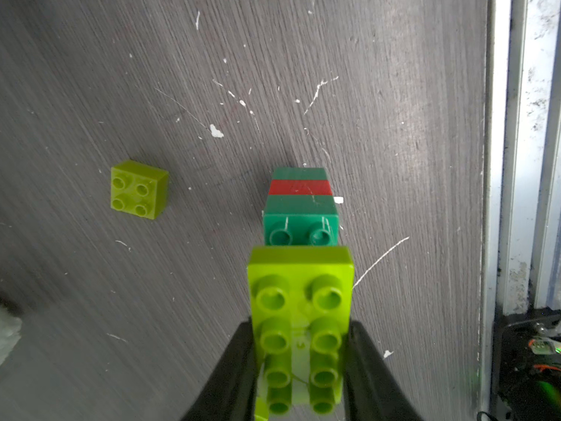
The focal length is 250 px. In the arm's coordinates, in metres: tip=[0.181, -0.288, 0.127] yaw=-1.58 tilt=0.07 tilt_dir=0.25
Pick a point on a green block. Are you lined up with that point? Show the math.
Green block: pixel (138, 187)
Spot straight below the gripper: (296, 337)
Offset right in the picture ≈ -0.114 m
Offset up in the picture ≈ 0.020 m
Picture right, in the arm's axes = (cos(yaw), sin(yaw)) = (cos(-1.58), sin(-1.58)) = (-0.009, -1.000)
Picture up, in the arm's axes = (-sin(yaw), cos(yaw)) = (1.000, -0.009)
Move = offset right · picture right + offset up · picture up = -0.114 · (-0.009, -1.000) + 0.020 · (1.000, -0.009) = (0.021, 0.114) m
Target = tip + move = (0.181, -0.288) + (0.021, 0.114) = (0.202, -0.174) m
Distance to move = √(0.021² + 0.114²) = 0.116 m
Lined up (within 0.02 m)? 0.116 ≥ 0.02, so no
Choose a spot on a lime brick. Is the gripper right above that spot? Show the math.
Lime brick: pixel (300, 277)
Spot straight below the gripper: (296, 337)
Offset right in the picture ≈ 0.002 m
Offset up in the picture ≈ 0.039 m
Picture right, in the arm's axes = (cos(yaw), sin(yaw)) = (cos(-1.58), sin(-1.58)) = (-0.009, -1.000)
Picture up, in the arm's axes = (-sin(yaw), cos(yaw)) = (1.000, -0.009)
Move = offset right · picture right + offset up · picture up = 0.002 · (-0.009, -1.000) + 0.039 · (1.000, -0.009) = (0.039, -0.002) m
Target = tip + move = (0.181, -0.288) + (0.039, -0.002) = (0.220, -0.290) m
Distance to move = √(0.039² + (-0.002)²) = 0.039 m
Lined up (within 0.02 m)? 0.039 ≥ 0.02, so no
